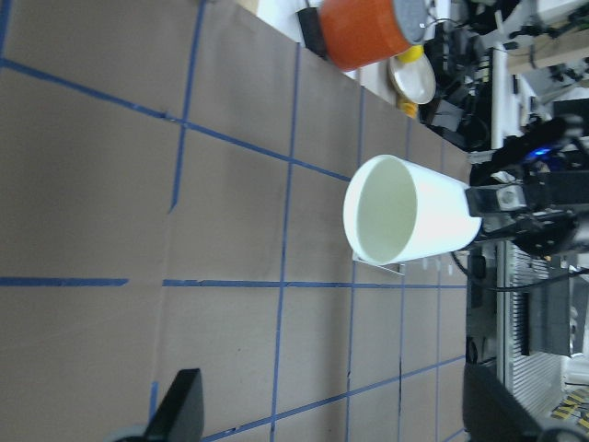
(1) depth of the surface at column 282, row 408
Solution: 79.1 cm
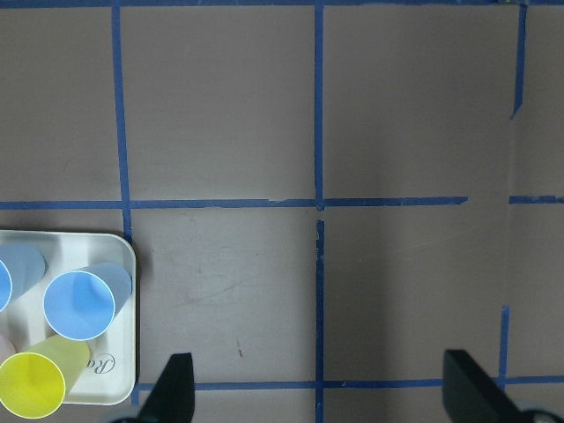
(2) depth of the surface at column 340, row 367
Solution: 53.1 cm
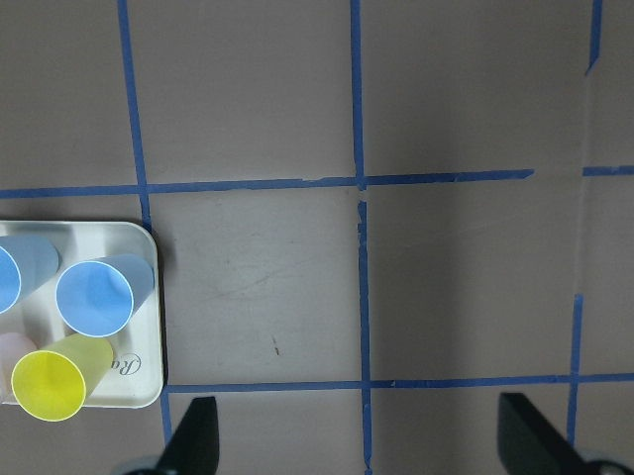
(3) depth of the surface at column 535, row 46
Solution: 46.8 cm
